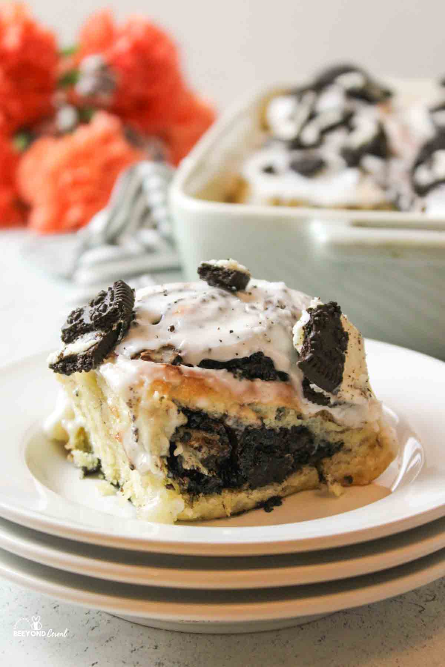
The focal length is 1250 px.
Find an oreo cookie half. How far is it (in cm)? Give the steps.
Location: (94, 330)
Edges: (59, 372), (131, 287)
Apparent span = √((131 - 59)² + (372 - 287)²) = 111 px
Actual span ≈ 3.0 cm
Distance from the camera = focal length × actual span / apparent span = 1250 × 3.0 / 111 = 33.8 cm
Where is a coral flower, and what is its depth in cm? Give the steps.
Location: (73, 173)
Edges: (29, 218), (121, 126)
Apparent span = √((121 - 29)² + (218 - 126)²) = 130 px
Actual span ≈ 6.9 cm
Distance from the camera = focal length × actual span / apparent span = 1250 × 6.9 / 130 = 66.3 cm
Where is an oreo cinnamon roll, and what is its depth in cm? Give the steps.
Location: (217, 395)
Edges: (56, 377), (379, 411)
Apparent span = √((379 - 56)² + (411 - 377)²) = 325 px
Actual span ≈ 8.6 cm
Distance from the camera = focal length × actual span / apparent span = 1250 × 8.6 / 325 = 33.1 cm
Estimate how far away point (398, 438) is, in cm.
35.0
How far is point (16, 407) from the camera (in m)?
0.365
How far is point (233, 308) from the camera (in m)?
0.346
